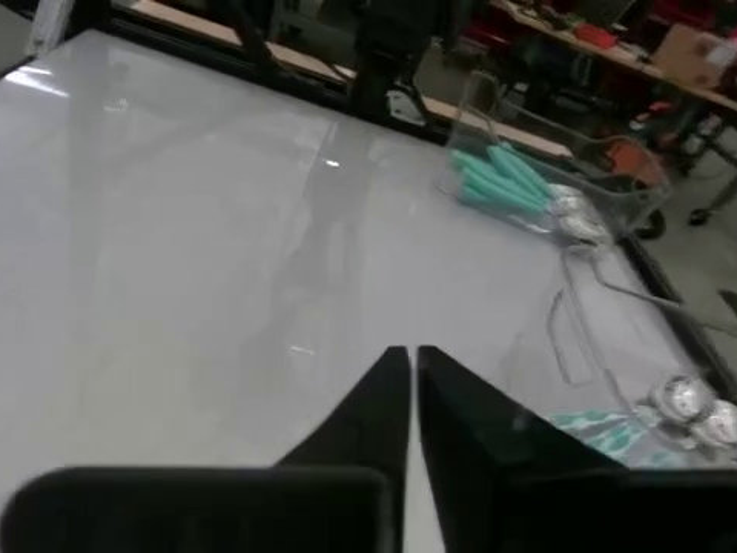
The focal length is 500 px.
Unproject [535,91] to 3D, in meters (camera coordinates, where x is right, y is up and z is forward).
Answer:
(0.948, 1.054, 2.833)

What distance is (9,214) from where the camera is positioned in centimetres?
34.2

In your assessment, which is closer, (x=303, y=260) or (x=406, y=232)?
(x=303, y=260)

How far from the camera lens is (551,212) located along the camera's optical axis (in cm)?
61.8

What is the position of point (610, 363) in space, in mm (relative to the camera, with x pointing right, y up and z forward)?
(224, -80, 461)

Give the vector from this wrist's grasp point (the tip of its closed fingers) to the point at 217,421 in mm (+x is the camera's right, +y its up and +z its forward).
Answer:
(-96, -65, 176)

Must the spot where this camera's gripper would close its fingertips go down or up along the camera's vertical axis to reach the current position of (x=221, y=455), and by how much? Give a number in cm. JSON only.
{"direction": "down", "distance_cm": 8.0}

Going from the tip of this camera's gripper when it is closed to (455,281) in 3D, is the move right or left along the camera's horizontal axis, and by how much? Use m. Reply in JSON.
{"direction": "right", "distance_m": 0.073}

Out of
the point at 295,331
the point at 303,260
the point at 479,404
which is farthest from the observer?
the point at 303,260

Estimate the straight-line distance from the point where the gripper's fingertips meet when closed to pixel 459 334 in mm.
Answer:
316

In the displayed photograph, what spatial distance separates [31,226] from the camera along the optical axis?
340 millimetres

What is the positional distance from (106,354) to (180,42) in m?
0.486

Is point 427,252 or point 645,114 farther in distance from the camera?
point 645,114

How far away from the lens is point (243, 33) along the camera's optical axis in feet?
1.995

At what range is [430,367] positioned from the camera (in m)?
0.092

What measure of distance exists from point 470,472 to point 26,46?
0.652 meters

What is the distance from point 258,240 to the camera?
0.415 metres

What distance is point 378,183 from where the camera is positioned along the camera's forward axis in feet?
1.827

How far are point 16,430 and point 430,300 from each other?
306 millimetres

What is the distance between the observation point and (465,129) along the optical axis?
622 mm

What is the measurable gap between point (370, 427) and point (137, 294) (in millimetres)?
306

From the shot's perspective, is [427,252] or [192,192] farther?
[427,252]

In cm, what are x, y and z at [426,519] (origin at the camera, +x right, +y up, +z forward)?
(3.3, -14.1, 28.6)

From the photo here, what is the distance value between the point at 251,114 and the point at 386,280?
280 mm

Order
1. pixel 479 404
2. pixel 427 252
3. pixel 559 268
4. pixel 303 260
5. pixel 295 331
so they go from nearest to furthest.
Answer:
pixel 479 404, pixel 295 331, pixel 303 260, pixel 427 252, pixel 559 268

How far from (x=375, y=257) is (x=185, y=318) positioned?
0.604 feet

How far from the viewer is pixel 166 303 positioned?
33.3cm
